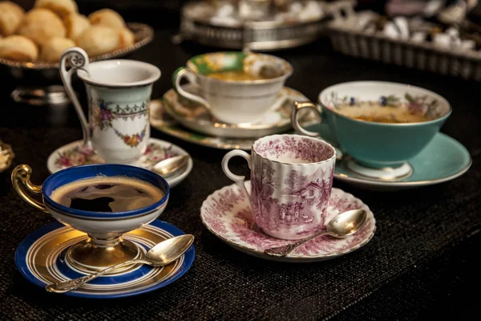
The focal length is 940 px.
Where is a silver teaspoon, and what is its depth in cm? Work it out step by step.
Position in the image: (151, 258)
Opposite edges: (48, 290), (192, 241)
Size in the image = sqrt((192 - 48)^2 + (290 - 241)^2) = 152 px
Real size: about 10.4 cm
Distance = focal length * real size / size in the image = 940 * 10.4 / 152 = 64.3 cm
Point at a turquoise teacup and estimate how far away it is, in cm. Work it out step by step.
Position in the image: (375, 132)
Opposite edges: (292, 115), (442, 123)
Size in the image = sqrt((442 - 292)^2 + (123 - 115)^2) = 150 px
Real size: about 12.7 cm
Distance = focal length * real size / size in the image = 940 * 12.7 / 150 = 79.6 cm
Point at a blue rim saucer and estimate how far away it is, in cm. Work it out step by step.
Position in the image: (123, 284)
Opposite edges: (15, 258), (190, 265)
Size in the image = sqrt((190 - 15)^2 + (265 - 258)^2) = 175 px
Real size: about 11.7 cm
Distance = focal length * real size / size in the image = 940 * 11.7 / 175 = 62.8 cm
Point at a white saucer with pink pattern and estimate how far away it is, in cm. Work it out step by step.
Position in the image: (253, 241)
Opposite edges: (200, 217), (372, 237)
Size in the image = sqrt((372 - 200)^2 + (237 - 217)^2) = 173 px
Real size: about 12.6 cm
Distance = focal length * real size / size in the image = 940 * 12.6 / 173 = 68.5 cm
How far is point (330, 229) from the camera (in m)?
0.684
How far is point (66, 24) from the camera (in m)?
0.979
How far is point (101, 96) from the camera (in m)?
0.752
